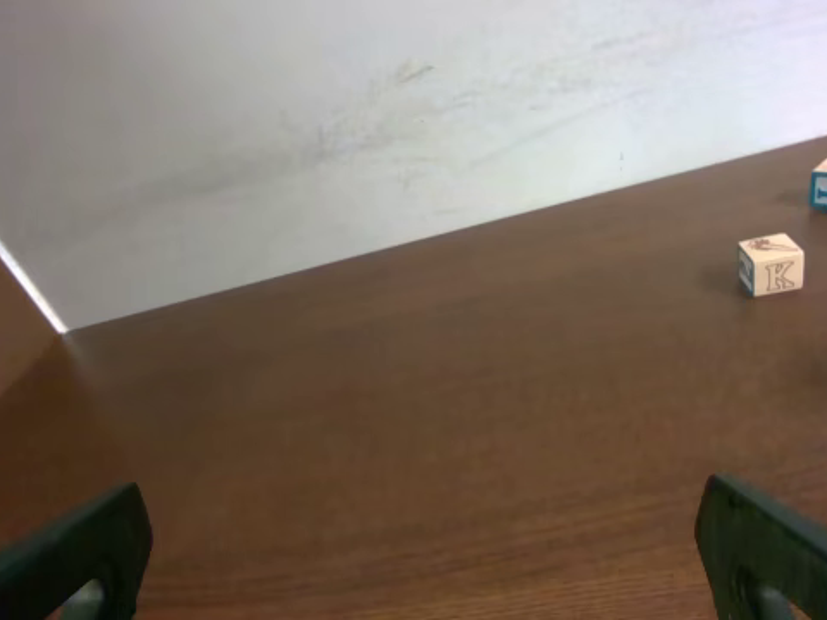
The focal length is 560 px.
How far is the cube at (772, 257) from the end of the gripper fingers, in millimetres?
approx 359mm
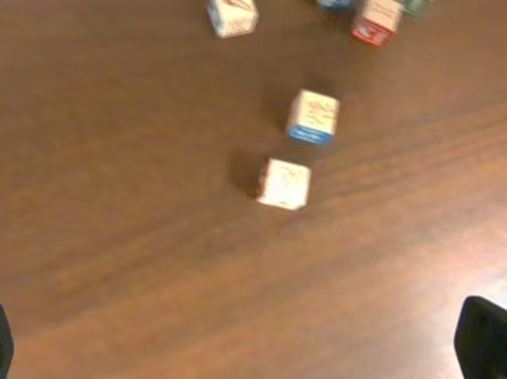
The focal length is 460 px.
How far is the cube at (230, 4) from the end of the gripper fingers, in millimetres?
approx 327mm
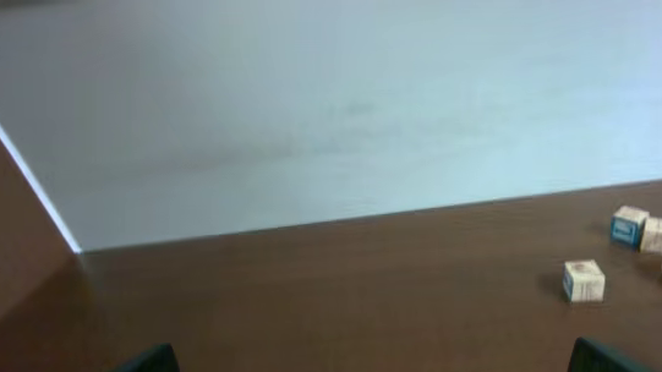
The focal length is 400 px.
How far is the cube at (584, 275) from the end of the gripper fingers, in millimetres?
approx 371mm
